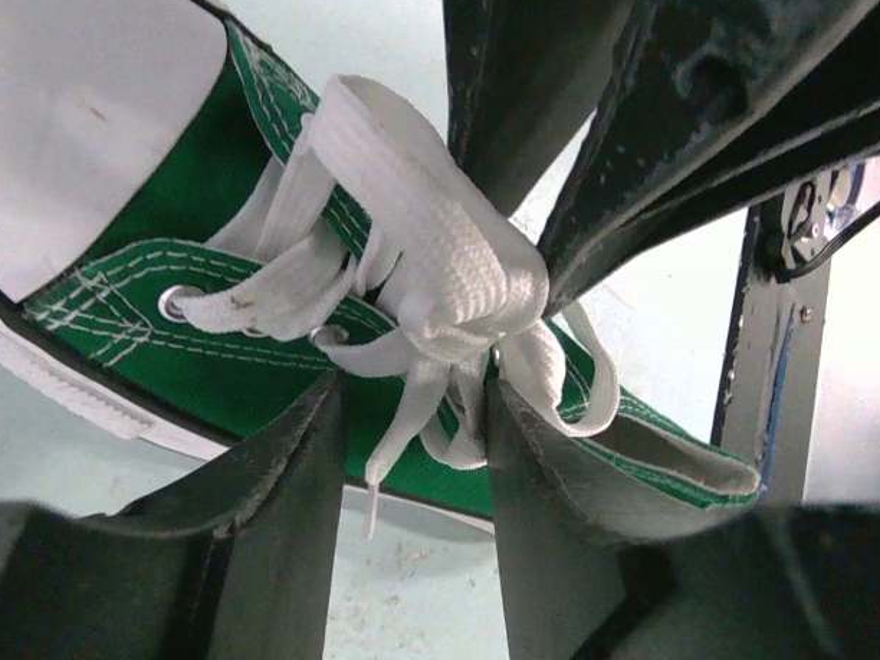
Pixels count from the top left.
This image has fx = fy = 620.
Ignoring left-right and up-down, how far ahead of the fingers along the gripper's pointing direction is the sneaker at x=191, y=236 (centimeters)? Roughly is fine. Leave out the unit.
Answer:
1
The sneaker at x=191, y=236 sits on which side of the fingers, left or right?
Answer:
left
